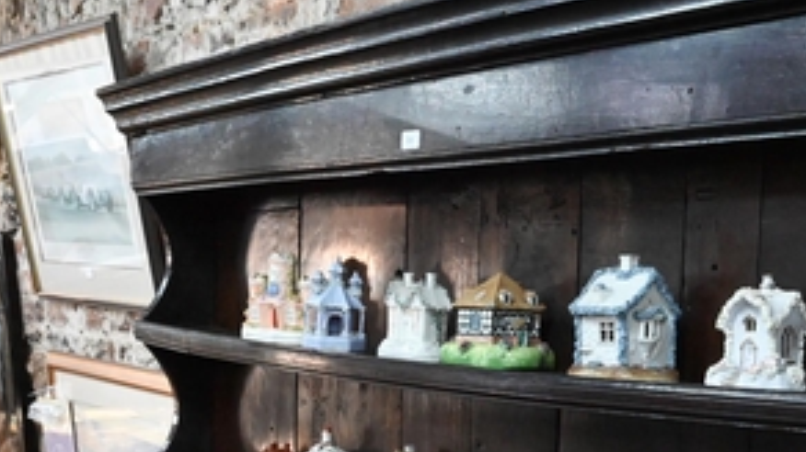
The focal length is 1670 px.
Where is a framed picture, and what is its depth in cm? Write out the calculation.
Pixel: (73, 166)
Endpoints: (45, 34), (103, 301)
Apparent size = sqrt((103 - 45)**2 + (301 - 34)**2) = 273 px
Physical size ~ 49.5 cm
Distance from the camera = focal length * physical size / apparent size = 1670 * 49.5 / 273 = 302.8 cm
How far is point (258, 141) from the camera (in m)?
2.174
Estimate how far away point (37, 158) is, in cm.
314.1
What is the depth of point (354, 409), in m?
2.301
